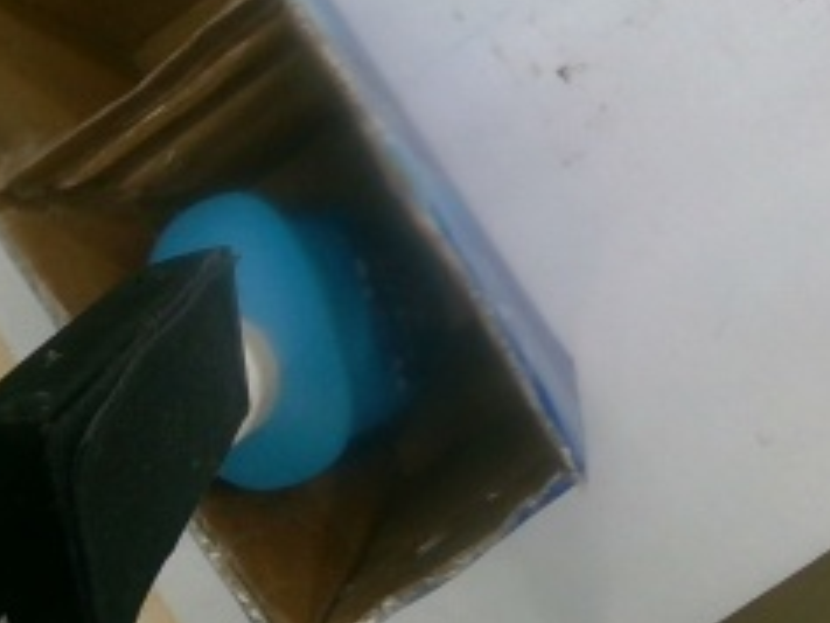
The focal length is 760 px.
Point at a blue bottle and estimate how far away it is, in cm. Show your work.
Pixel: (320, 358)
Opposite edges: (238, 192), (325, 466)
Size in pixels = √((325 − 238)² + (466 − 192)²) = 287 px
True size ≈ 8.1 cm
Distance = focal length × true size / size in pixels = 760 × 8.1 / 287 = 21.4 cm
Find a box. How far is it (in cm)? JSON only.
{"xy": [103, 71], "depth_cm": 32.5}
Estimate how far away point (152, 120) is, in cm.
23.6
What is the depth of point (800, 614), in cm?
48.0
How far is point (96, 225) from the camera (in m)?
0.243
